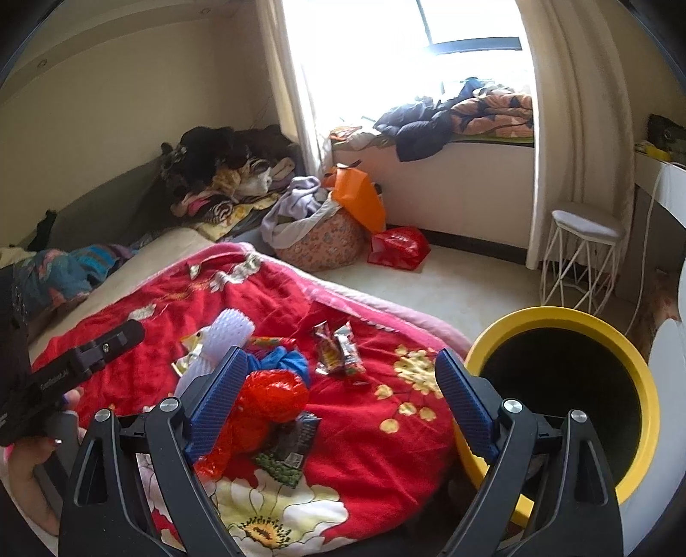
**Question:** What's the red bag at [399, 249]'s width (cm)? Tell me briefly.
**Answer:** For the red bag at [399, 249], the width is 35.1 cm.

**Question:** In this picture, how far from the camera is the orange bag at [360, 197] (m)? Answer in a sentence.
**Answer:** Measured from the camera, the orange bag at [360, 197] is 1.435 m away.

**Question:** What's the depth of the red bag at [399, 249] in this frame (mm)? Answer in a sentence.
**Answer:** Relative to the camera, the red bag at [399, 249] sits at a depth of 1409 mm.

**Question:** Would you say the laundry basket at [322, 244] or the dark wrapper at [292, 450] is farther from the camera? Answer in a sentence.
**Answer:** Of the laundry basket at [322, 244] and the dark wrapper at [292, 450], the camera is farther from the laundry basket.

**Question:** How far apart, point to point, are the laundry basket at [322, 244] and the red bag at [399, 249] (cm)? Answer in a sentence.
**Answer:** The 3D distance between the laundry basket at [322, 244] and the red bag at [399, 249] comes to 42.7 cm.

